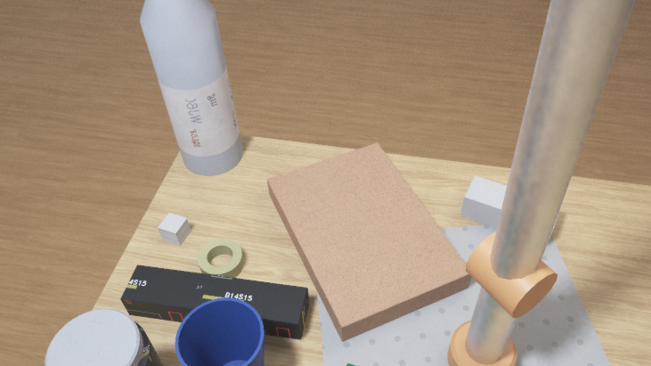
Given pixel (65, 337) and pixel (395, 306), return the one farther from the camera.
Pixel (395, 306) is further away.
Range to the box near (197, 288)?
Roughly 26.0 in.
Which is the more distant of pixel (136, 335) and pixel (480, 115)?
Pixel (480, 115) is deeper.
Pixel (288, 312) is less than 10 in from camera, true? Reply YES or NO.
NO.
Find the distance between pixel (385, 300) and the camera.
That's 25.3 in.
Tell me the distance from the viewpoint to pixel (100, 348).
19.5 in.
